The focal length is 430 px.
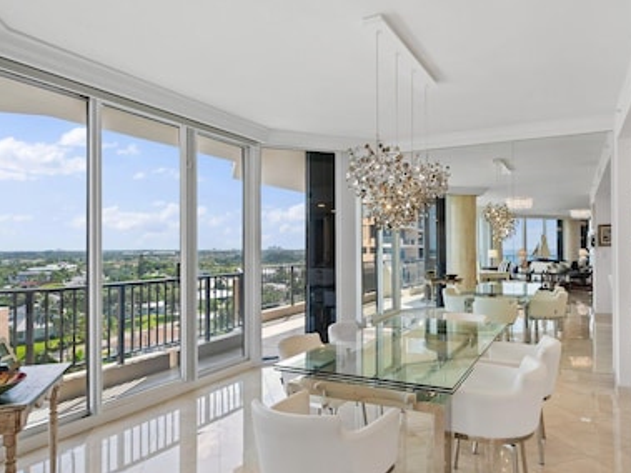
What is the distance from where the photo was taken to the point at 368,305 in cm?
614

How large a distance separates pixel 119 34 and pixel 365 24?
1645 millimetres

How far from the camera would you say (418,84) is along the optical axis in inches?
142

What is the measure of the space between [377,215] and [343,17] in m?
1.39

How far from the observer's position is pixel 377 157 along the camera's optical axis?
3.25m

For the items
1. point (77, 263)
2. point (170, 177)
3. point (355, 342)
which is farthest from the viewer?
point (170, 177)

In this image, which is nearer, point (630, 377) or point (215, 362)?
point (630, 377)

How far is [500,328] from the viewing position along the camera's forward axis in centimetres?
331

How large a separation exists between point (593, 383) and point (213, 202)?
448cm

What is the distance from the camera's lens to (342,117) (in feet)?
15.8

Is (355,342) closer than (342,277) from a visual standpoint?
Yes

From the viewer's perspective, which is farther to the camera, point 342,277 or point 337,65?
point 342,277

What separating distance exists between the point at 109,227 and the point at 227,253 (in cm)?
138

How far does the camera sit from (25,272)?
374 cm

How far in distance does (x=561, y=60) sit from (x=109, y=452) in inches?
171

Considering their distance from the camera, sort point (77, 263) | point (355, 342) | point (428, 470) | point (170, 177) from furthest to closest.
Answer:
point (170, 177) > point (77, 263) > point (355, 342) > point (428, 470)

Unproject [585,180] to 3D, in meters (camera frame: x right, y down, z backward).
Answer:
(4.63, -0.96, -6.77)

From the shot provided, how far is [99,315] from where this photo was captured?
3912mm

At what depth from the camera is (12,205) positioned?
11.8 feet

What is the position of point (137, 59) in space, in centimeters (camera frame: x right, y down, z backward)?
(-129, -133, -354)

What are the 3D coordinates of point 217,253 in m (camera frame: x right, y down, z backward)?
(-1.04, 0.20, -5.09)

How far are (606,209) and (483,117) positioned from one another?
16.5 feet

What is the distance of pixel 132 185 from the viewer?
4.32 meters
